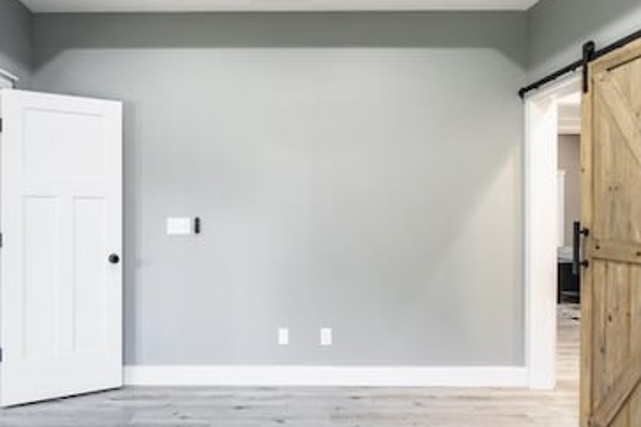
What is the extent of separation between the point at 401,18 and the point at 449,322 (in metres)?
2.16

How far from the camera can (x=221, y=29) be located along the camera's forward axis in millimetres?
3611

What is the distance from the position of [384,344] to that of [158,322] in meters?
1.60

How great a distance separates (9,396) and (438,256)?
296 cm

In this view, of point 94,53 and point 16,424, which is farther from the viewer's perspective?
point 94,53

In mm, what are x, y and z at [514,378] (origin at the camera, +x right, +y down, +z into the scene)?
(1339, 1153, 3779)

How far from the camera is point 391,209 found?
3.74m

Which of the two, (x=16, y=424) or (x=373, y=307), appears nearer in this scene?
(x=16, y=424)

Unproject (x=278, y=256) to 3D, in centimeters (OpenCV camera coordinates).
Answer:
(-31, 31, 368)

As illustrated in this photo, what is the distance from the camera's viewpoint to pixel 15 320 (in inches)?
123

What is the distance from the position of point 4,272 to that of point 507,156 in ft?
11.3

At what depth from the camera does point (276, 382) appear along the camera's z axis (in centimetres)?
364

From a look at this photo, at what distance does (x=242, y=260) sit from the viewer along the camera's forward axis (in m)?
3.66

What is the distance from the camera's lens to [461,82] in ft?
12.4

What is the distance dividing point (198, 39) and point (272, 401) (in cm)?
251

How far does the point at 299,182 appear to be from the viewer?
3691 mm

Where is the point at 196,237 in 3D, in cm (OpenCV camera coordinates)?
(-89, 17, 363)

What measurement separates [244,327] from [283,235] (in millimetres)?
705

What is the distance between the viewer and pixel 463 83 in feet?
12.4

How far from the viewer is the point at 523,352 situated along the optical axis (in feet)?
12.5

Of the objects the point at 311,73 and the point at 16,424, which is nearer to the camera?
the point at 16,424
